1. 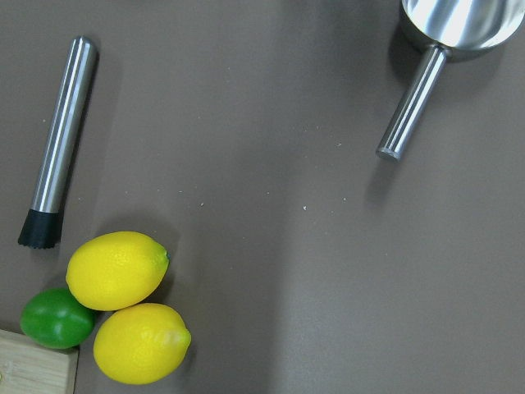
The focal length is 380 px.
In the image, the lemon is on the left.
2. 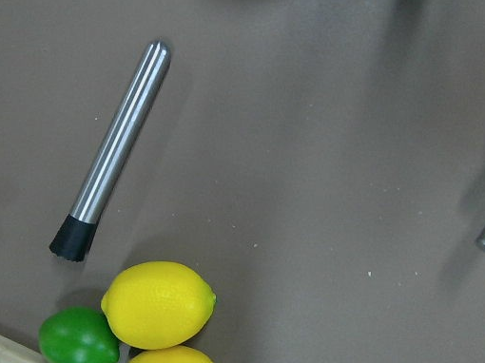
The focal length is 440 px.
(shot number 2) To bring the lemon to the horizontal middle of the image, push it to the right.
